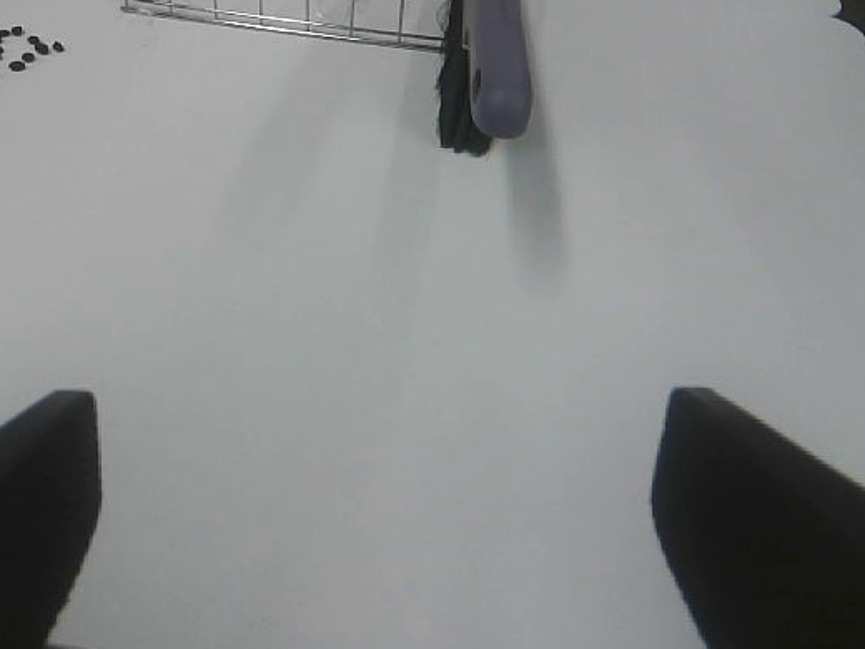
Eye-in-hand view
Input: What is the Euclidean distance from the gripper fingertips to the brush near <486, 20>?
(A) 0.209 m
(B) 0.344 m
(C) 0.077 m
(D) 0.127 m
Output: B
